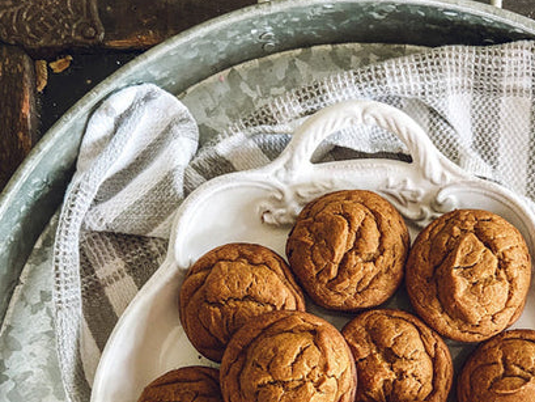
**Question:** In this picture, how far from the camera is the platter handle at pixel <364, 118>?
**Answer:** 0.714 m

